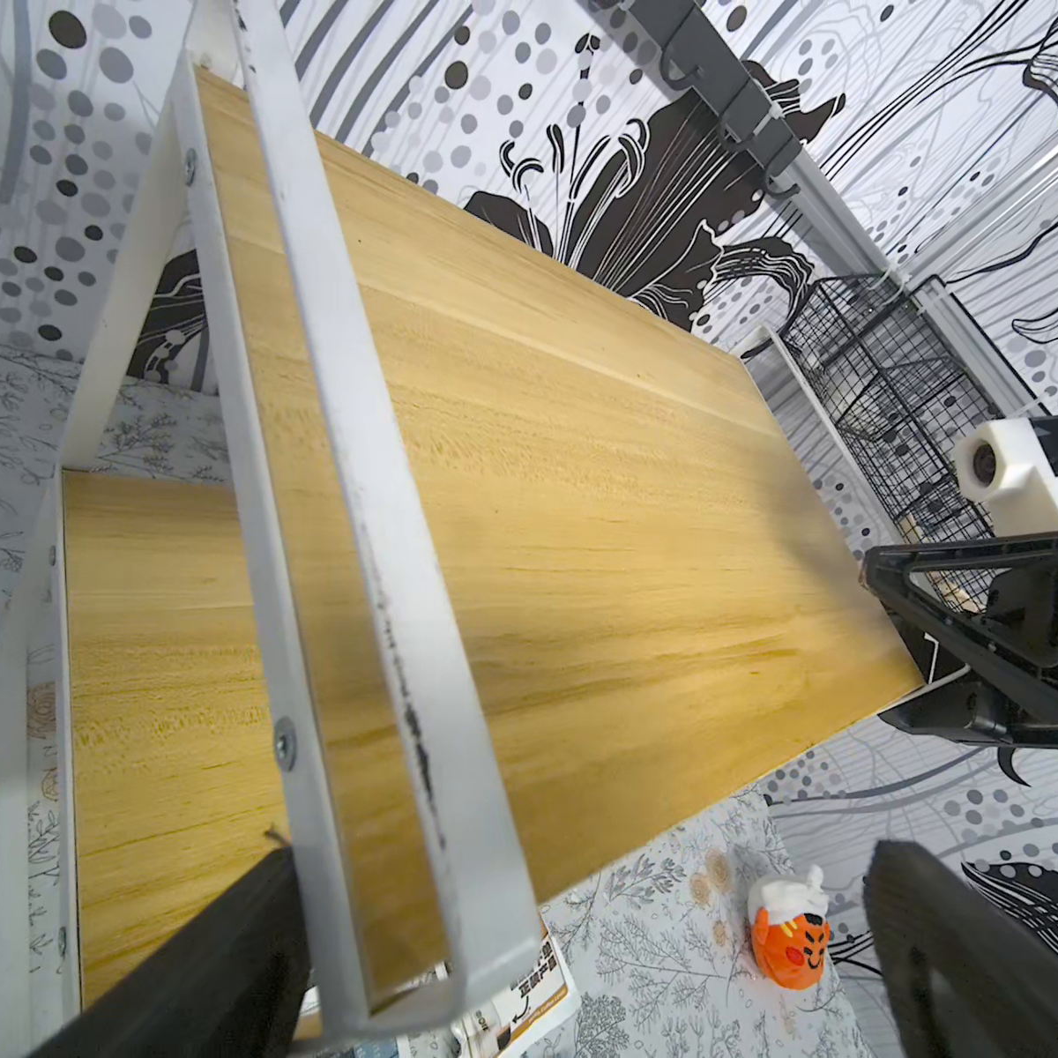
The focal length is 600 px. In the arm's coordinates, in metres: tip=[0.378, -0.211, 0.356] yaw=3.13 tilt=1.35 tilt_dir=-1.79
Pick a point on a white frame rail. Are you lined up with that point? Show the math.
White frame rail: pixel (368, 550)
Spot straight below the gripper: (529, 892)
Error right in the picture ≈ -0.051 m
Error up in the picture ≈ 0.024 m
Picture right, in the arm's axes = (cos(yaw), sin(yaw)) = (cos(3.13), sin(3.13)) = (-1.000, 0.012)
Picture up, in the arm's axes = (-sin(yaw), cos(yaw)) = (-0.012, -1.000)
Move = error right * picture right + error up * picture up = -0.051 * (-1.000, 0.012) + 0.024 * (-0.012, -1.000) = (0.051, -0.025) m
New position = tip + move = (0.378, -0.211) + (0.051, -0.025) = (0.429, -0.236) m
Length of the move = sqrt(0.051^2 + (-0.025)^2) = 0.057 m
Lined up (within 0.02 m)? 0.057 >= 0.02, so no
